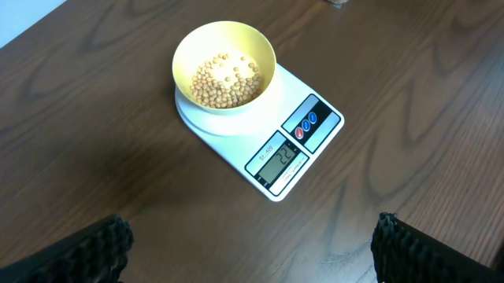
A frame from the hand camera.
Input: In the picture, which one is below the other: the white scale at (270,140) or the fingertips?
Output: the fingertips
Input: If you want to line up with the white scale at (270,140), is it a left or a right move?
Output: right
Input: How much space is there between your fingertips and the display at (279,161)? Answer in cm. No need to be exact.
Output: 23 cm
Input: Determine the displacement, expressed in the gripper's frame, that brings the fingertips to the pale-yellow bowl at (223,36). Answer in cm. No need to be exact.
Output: left by 4 cm, up by 5 cm, forward by 28 cm
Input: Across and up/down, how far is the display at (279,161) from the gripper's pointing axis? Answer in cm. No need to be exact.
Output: right by 3 cm, down by 9 cm
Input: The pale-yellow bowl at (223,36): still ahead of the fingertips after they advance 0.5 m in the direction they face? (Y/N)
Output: N
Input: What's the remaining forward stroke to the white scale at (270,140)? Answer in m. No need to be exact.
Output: 0.23 m
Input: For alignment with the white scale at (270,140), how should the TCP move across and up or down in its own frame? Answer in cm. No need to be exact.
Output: right by 2 cm, down by 7 cm
